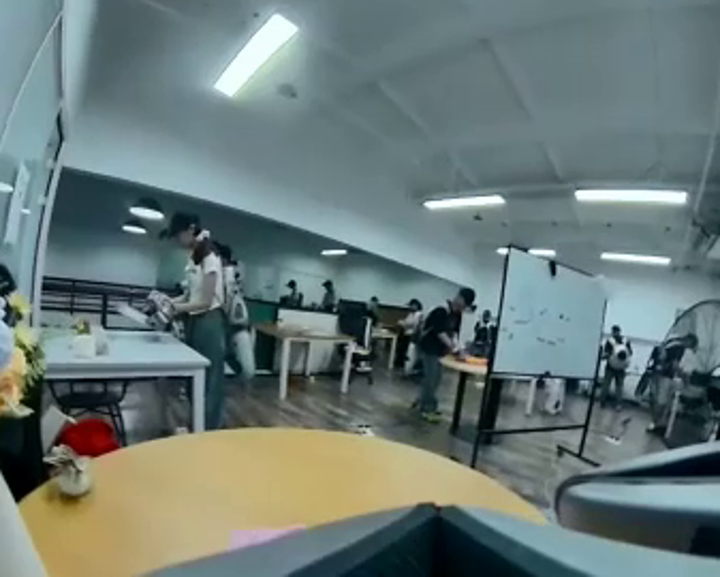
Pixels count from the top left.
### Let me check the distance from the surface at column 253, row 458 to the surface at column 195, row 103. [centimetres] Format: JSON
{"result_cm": 402}

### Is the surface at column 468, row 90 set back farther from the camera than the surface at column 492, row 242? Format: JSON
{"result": false}

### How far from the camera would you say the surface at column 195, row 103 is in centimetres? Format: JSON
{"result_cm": 343}

